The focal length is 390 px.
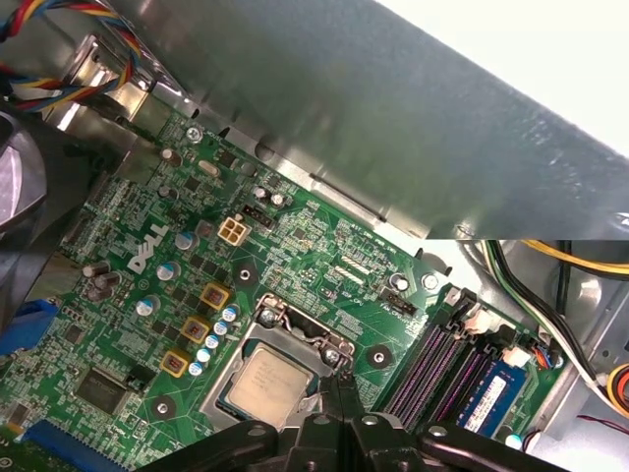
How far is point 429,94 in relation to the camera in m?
0.059

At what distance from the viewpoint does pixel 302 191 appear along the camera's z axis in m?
0.187

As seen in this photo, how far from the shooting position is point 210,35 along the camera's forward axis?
9.2 cm

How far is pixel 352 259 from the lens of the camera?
0.614 feet

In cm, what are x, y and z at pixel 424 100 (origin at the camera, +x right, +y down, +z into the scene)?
(1.7, -2.2, 6.1)

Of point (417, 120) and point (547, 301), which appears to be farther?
point (547, 301)

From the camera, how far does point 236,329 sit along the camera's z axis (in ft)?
0.602

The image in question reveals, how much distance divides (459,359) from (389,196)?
94 mm

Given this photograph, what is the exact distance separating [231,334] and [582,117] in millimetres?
165

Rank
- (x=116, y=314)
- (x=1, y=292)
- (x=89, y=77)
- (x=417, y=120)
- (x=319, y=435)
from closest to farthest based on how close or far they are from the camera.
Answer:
(x=417, y=120)
(x=319, y=435)
(x=1, y=292)
(x=89, y=77)
(x=116, y=314)

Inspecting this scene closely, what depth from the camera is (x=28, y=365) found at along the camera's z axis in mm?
184

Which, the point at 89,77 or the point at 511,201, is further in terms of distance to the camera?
the point at 89,77

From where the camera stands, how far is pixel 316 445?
8.7 cm

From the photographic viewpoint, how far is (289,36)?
2.67 inches

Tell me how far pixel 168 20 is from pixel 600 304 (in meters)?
0.229

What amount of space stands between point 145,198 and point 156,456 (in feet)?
0.409

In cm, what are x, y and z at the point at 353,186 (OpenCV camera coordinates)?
(1.6, -2.3, 16.4)

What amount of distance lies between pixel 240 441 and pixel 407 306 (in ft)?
0.357

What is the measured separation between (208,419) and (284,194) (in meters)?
0.113

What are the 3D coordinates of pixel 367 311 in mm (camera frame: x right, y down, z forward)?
(25, 34, 187)

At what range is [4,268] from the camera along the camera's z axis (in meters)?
0.131

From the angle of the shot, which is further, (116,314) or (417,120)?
(116,314)

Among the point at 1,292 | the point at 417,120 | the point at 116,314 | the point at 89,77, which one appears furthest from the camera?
the point at 116,314
